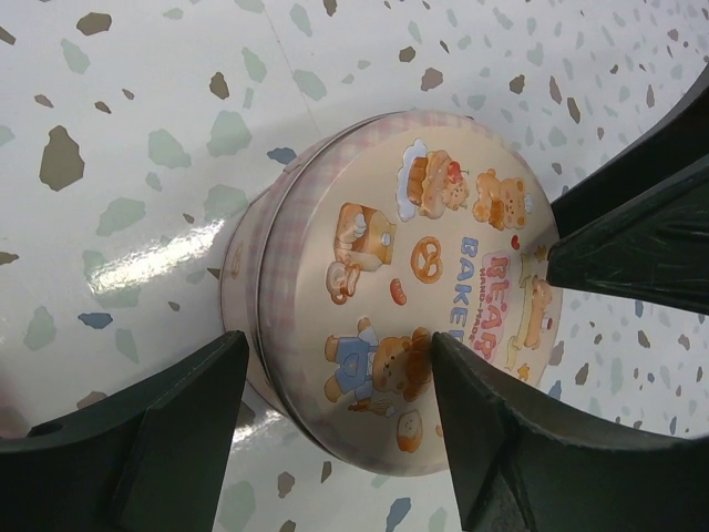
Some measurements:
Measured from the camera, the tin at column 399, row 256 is 142mm away.
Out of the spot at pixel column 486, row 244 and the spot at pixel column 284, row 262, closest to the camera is the spot at pixel column 284, row 262.
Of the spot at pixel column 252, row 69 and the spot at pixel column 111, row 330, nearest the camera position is the spot at pixel column 111, row 330.
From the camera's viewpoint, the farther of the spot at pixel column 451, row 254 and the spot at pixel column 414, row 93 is the spot at pixel column 414, row 93.
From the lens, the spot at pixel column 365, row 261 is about 135mm away.
